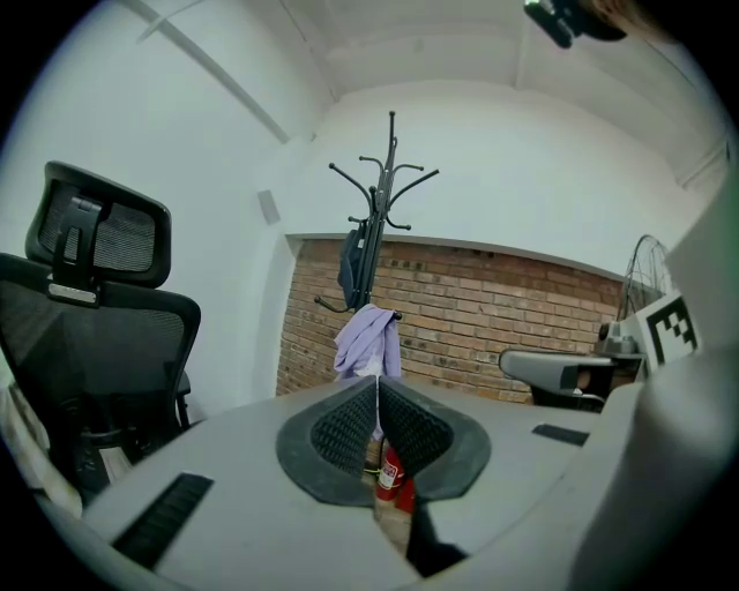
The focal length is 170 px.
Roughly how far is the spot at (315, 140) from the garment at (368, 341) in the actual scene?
approx 163.6 cm
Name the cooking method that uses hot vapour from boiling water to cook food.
steaming
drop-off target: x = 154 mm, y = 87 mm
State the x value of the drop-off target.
The x value of the drop-off target is 154 mm.
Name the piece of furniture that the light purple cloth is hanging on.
the black coat stand
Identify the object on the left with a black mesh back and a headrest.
It is an office chair.
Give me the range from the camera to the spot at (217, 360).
Around 81.2 cm.
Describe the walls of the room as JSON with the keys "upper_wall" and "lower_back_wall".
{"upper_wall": "plain white", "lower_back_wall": "brick"}
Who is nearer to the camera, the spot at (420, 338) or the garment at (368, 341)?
Pretty sure it's the garment at (368, 341).
